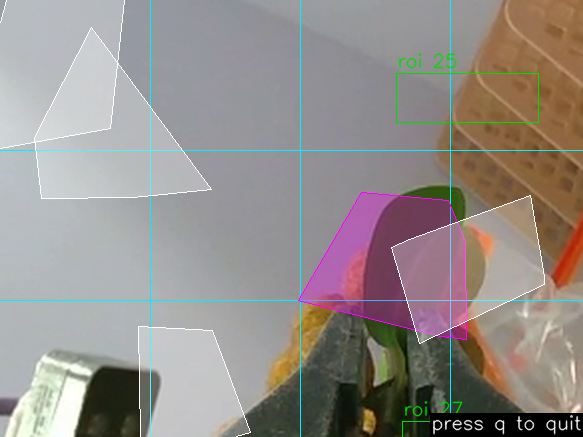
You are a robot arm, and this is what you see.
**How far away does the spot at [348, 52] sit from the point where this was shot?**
Around 84.5 cm

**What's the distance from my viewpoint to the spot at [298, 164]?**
Around 79.6 cm

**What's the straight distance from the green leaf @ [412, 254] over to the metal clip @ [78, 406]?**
Around 15.3 cm

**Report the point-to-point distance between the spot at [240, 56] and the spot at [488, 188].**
Around 29.1 cm

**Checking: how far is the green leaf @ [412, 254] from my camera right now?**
Around 14.9 cm

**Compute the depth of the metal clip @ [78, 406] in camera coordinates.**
Around 25.9 cm

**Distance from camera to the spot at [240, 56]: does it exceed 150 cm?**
No

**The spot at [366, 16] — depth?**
Around 79.1 cm

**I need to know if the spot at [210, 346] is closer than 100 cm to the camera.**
Yes

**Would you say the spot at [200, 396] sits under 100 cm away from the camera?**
Yes

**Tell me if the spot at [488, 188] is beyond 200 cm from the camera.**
No

